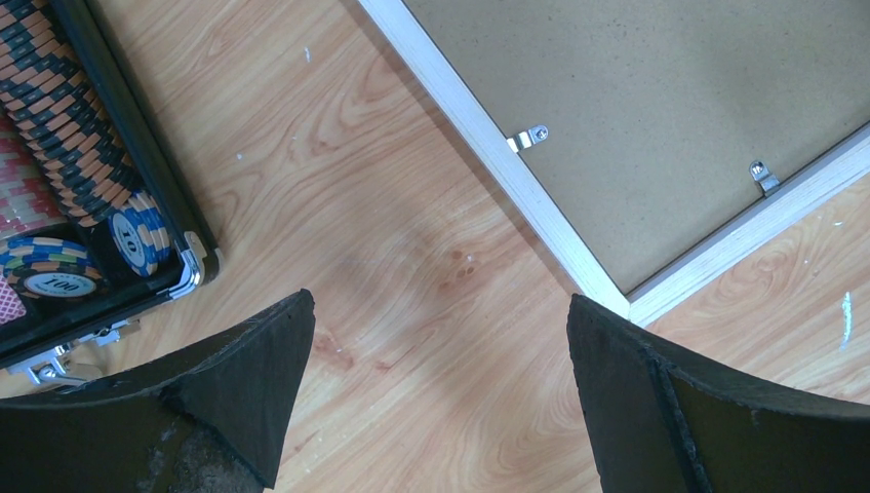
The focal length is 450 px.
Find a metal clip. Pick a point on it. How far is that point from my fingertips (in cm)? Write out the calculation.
Where the fingertips would meet: at (438, 302), depth ~ 14.9 cm
Metal clip: at (532, 136), depth ~ 22.7 cm
Ahead = object depth - fingertip depth = 22.7 - 14.9 = 7.8 cm
Right of the fingertips ~ 4.7 cm
Down from the fingertips ~ -7.6 cm
Total distance = sqrt(ahead**2 + right**2 + down**2) = sqrt(7.8**2 + 4.7**2 + (-7.6)**2) = 11.9 cm
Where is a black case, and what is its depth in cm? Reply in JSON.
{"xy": [58, 323], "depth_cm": 21.8}
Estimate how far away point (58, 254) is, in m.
0.210
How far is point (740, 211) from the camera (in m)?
0.233
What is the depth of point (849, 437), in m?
0.047
